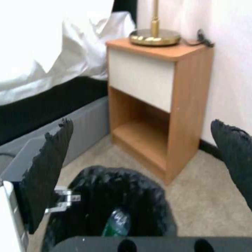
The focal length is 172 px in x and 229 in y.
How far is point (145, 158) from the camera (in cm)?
84.7
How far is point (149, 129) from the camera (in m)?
0.986
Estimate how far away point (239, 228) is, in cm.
63.5
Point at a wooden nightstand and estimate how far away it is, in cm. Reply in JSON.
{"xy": [160, 105], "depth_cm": 68.5}
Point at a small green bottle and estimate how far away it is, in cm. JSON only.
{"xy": [117, 222], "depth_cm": 44.5}
